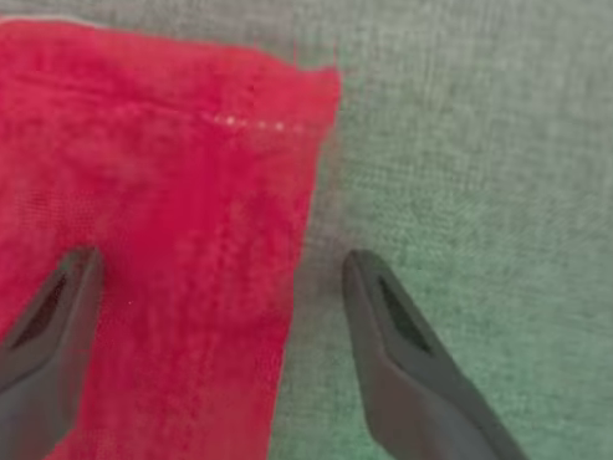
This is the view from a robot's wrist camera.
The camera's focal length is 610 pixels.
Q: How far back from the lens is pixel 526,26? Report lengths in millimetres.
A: 114 mm
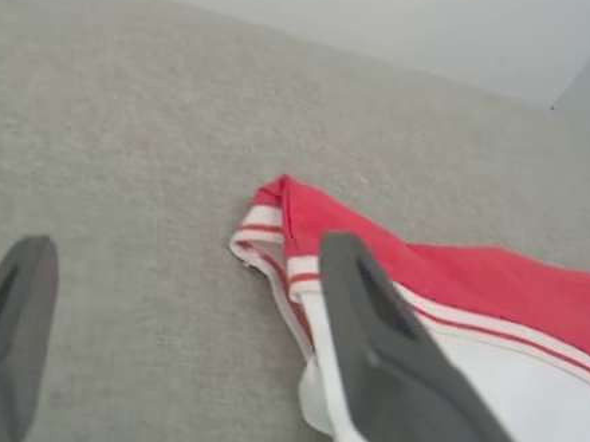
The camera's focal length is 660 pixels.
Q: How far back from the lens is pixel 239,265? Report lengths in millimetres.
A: 265 mm
